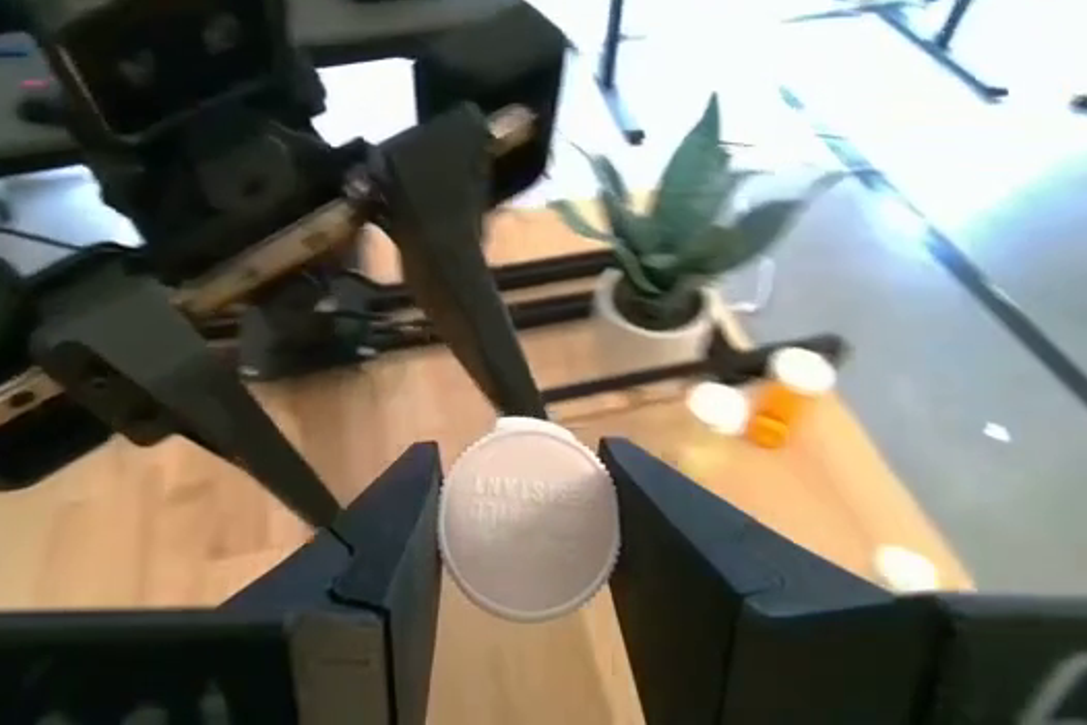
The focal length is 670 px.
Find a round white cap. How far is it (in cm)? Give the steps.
Pixel: (802, 370)
Edges: (771, 358), (834, 383)
Apparent span = √((834 − 771)² + (383 − 358)²) = 68 px
Physical span ≈ 3.4 cm
Distance from the camera = focal length × physical span / apparent span = 670 × 3.4 / 68 = 33.5 cm
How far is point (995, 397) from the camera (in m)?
1.620
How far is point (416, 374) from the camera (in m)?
0.621
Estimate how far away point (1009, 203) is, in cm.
211.9
